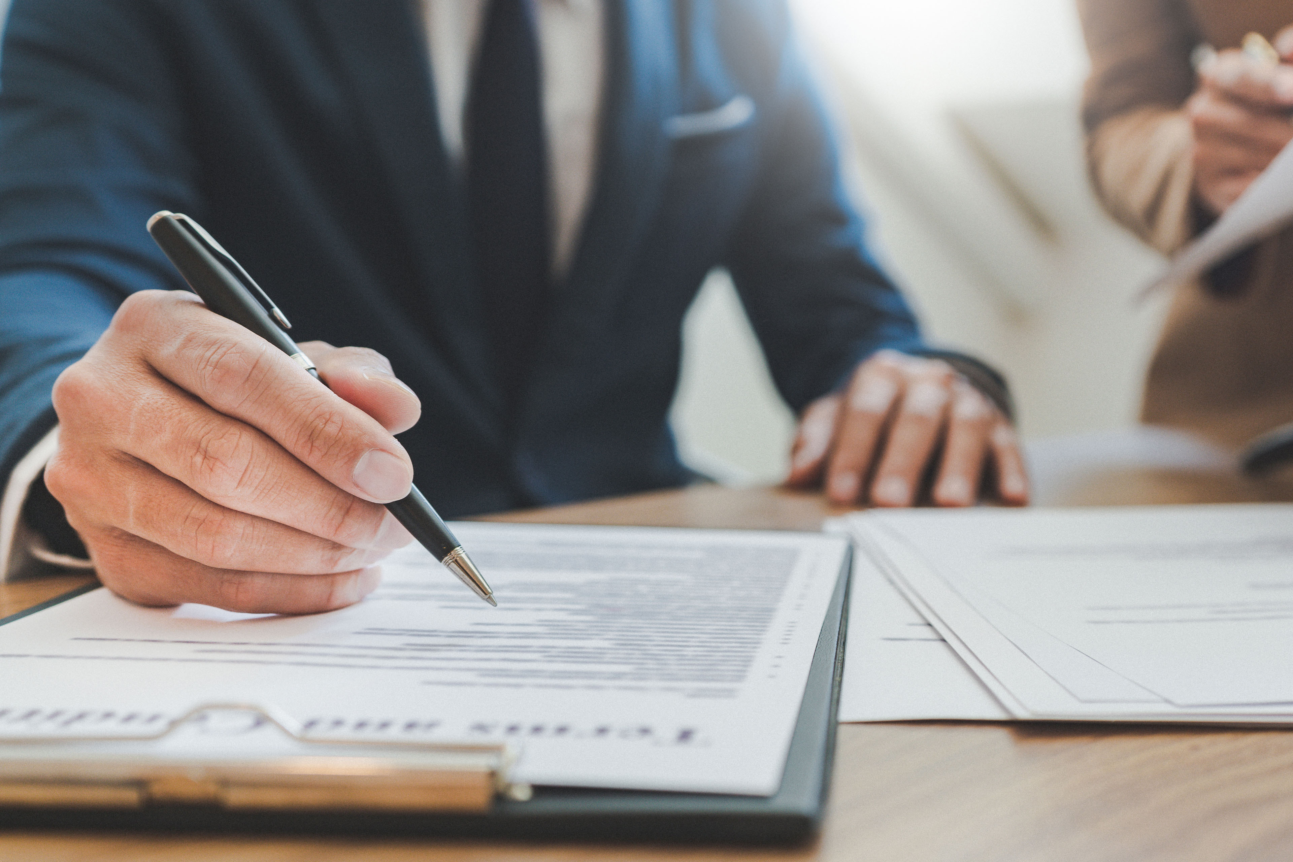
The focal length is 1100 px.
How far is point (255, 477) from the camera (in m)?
0.263
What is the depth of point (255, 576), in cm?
27.1
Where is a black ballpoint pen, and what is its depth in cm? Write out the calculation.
Pixel: (273, 326)
Endpoints: (164, 209), (494, 605)
Span in pixels = sqrt((494 - 164)^2 + (605 - 209)^2) = 515 px
Real span: about 13.0 cm
Distance = focal length * real span / span in pixels = 1100 * 13.0 / 515 = 27.8 cm
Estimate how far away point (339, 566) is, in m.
0.276
